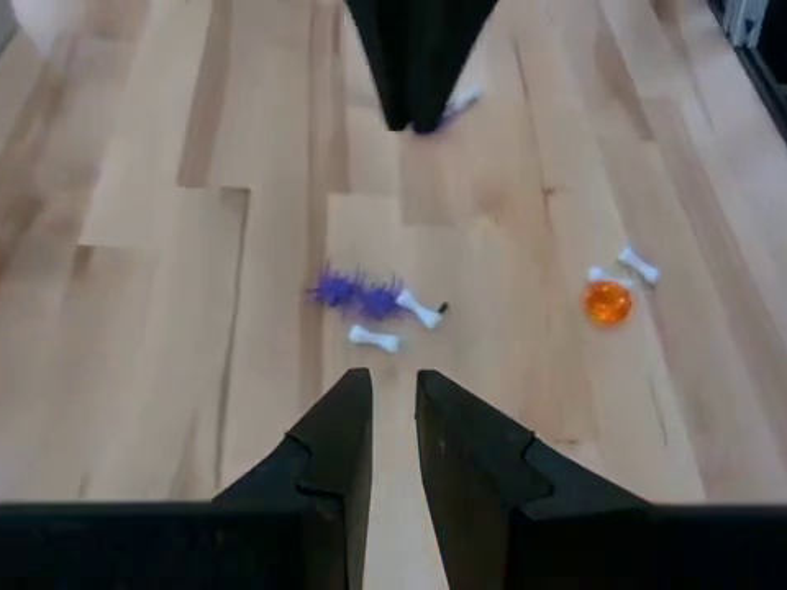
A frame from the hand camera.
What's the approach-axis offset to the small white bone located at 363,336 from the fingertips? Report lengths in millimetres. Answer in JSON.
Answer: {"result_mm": 146}
